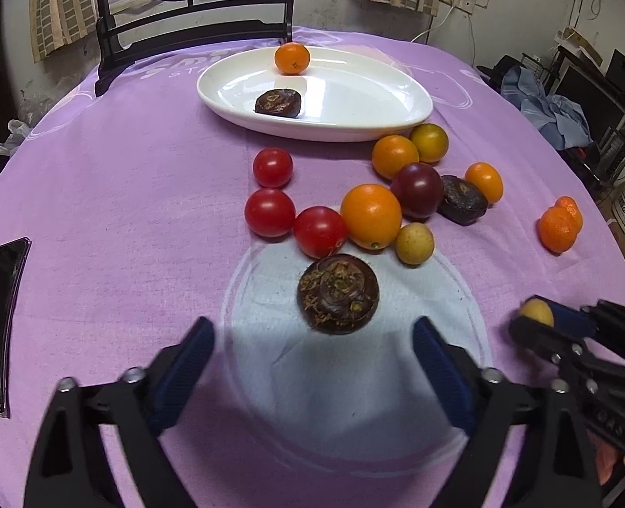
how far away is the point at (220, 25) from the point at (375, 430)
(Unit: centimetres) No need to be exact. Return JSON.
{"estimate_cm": 56}
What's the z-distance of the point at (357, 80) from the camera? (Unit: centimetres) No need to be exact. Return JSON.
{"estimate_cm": 30}
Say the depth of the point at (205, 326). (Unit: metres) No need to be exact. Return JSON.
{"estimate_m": 0.10}
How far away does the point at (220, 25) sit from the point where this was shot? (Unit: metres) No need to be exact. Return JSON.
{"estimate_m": 0.32}
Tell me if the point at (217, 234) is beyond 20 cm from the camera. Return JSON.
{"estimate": false}
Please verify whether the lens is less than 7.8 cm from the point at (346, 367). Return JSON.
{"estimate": false}
